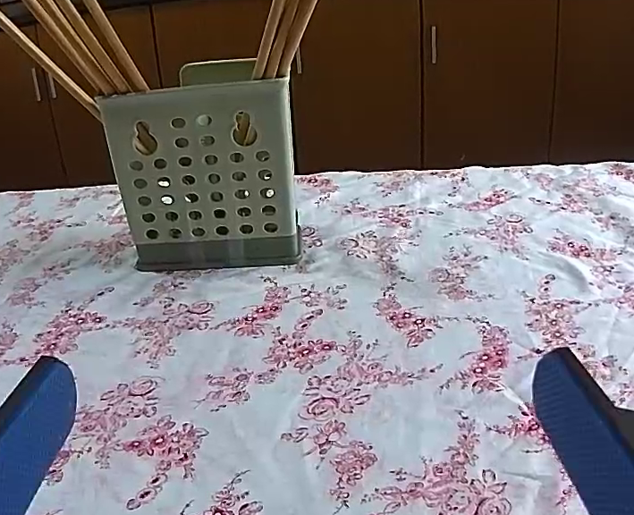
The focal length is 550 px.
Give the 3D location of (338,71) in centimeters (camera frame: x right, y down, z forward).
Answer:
(6.1, -51.6, 147.4)

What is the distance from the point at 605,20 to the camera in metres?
1.357

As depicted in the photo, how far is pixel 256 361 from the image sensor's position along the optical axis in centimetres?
32.5

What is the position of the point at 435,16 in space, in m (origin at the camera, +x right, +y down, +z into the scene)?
(0.330, -0.652, 1.383)

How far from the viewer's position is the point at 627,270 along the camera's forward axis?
14.85 inches

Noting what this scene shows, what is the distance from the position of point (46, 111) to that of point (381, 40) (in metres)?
1.038

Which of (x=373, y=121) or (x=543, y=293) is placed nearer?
(x=543, y=293)

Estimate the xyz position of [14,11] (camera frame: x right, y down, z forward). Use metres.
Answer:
(-0.995, -0.784, 1.480)

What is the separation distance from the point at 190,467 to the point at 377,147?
4.690ft

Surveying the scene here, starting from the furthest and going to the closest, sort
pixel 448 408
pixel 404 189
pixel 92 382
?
1. pixel 404 189
2. pixel 92 382
3. pixel 448 408

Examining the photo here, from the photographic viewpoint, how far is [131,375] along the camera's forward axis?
31.7 centimetres

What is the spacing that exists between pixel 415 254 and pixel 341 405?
0.532 ft

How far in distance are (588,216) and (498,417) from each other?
253mm

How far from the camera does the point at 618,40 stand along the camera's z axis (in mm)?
1387

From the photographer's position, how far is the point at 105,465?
0.849 feet

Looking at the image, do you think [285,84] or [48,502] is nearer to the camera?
[48,502]

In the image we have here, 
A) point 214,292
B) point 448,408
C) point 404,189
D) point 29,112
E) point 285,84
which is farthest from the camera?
point 29,112

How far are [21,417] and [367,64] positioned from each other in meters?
1.498

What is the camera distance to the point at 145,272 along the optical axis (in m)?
0.412

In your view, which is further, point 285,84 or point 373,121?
point 373,121

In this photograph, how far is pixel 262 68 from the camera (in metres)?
0.331

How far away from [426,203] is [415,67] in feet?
3.633

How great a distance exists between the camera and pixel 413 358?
0.320 m
